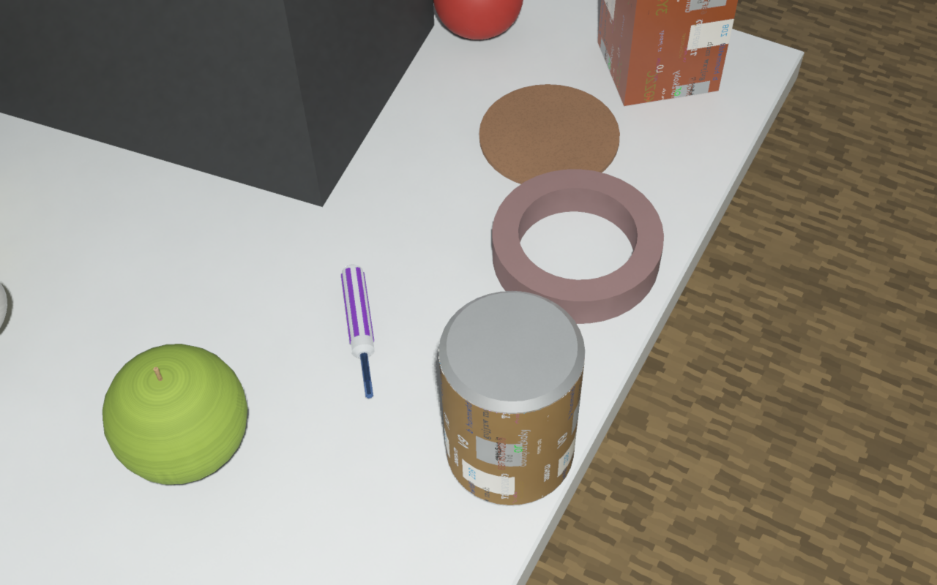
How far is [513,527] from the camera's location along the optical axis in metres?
0.627

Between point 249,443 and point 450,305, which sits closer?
point 249,443

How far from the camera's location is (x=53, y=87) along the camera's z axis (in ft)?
2.560

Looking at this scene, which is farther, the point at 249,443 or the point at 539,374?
the point at 249,443

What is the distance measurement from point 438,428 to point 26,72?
386 mm

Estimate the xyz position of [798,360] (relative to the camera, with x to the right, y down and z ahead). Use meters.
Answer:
(0.514, 0.107, 1.761)

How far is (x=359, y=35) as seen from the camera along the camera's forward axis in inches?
29.36

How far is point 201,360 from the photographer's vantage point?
24.34 inches

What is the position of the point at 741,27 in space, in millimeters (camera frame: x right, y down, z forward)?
(539, -523, 2227)

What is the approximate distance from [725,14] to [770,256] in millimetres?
1169

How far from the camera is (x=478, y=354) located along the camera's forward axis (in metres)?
0.565

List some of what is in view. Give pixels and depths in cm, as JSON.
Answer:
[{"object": "coaster", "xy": [547, 132], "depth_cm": 80.2}]

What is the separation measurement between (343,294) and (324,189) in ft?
0.293

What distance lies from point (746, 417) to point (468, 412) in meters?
1.220

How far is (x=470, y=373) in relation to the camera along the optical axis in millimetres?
558

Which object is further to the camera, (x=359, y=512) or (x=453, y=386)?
(x=359, y=512)

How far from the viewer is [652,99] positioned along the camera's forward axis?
821 millimetres

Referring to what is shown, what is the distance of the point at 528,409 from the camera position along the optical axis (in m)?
0.549
